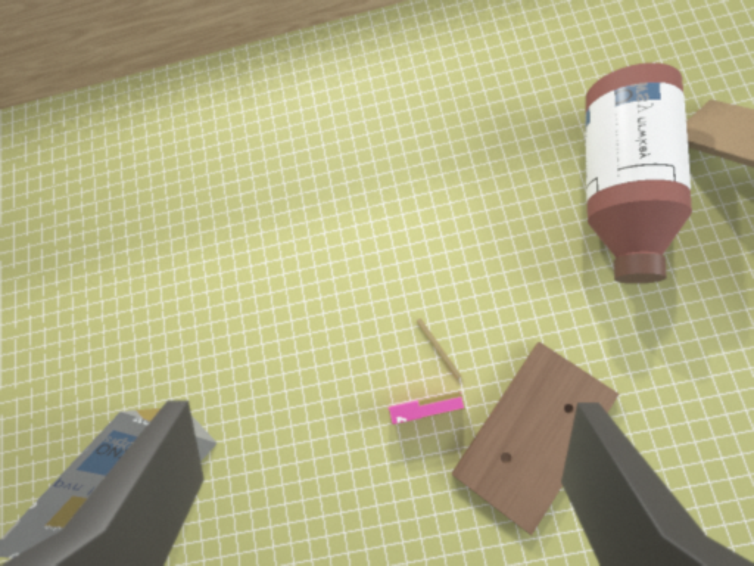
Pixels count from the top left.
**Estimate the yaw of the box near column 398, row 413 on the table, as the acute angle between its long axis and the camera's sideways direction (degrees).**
12 deg

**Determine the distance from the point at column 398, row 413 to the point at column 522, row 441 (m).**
0.085 metres

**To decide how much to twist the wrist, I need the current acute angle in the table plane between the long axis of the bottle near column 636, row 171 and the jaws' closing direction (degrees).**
86 deg

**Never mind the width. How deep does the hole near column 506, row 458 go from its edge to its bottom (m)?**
0.004 metres

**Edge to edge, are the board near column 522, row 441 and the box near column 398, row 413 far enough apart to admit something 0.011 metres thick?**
yes

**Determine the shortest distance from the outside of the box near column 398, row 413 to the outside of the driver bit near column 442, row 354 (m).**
0.008 metres

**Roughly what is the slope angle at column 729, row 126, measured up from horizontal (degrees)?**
29 deg

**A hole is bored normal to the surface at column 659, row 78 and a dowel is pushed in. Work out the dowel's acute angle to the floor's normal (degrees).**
8 deg

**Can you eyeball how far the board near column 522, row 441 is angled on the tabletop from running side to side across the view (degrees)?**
54 deg

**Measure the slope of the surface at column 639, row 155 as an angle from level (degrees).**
18 deg

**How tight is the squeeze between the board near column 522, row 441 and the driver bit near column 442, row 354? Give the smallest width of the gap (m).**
0.030 metres

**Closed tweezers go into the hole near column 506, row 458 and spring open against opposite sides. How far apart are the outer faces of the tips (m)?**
0.007 metres

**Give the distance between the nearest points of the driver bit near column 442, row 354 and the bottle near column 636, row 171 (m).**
0.122 metres

